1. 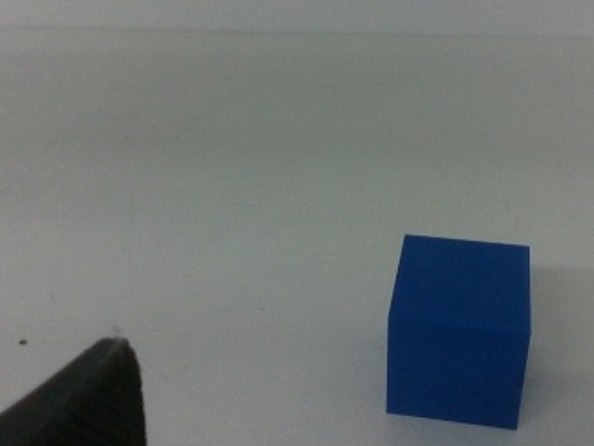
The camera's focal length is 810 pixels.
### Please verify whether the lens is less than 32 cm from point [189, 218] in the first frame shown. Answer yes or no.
No

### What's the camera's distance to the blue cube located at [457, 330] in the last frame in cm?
27.7

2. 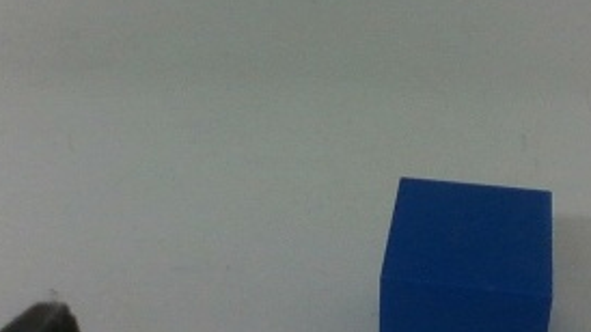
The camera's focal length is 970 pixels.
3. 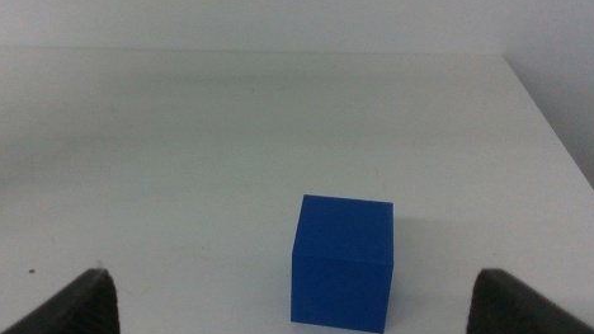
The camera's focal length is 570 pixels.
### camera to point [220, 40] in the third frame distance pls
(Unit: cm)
62.8

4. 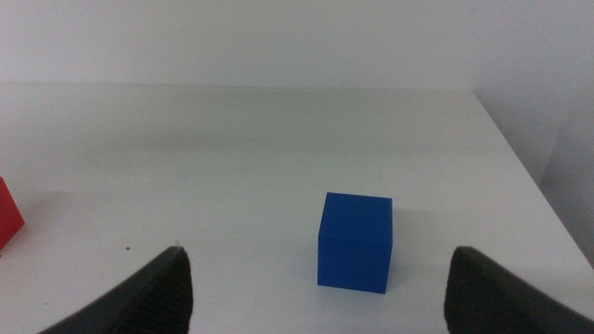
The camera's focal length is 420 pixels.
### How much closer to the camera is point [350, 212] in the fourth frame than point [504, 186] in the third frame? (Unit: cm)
13.4

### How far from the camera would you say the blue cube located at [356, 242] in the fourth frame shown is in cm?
27.9

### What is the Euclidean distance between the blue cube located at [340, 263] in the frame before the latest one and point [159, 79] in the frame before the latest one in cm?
34.7

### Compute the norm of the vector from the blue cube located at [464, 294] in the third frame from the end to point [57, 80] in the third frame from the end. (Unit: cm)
27.0

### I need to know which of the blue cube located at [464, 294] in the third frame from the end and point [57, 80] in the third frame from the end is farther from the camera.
point [57, 80] in the third frame from the end

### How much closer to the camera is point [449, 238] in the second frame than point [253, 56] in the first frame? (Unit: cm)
29.7

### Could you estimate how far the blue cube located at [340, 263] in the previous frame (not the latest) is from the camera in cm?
28.1

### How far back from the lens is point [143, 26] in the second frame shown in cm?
52.3

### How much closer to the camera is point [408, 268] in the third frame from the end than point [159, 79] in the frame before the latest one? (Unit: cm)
27.7

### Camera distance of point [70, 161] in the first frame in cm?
47.6

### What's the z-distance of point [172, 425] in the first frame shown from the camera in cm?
31.7

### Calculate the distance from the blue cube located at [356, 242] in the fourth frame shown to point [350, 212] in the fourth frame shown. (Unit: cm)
2.7

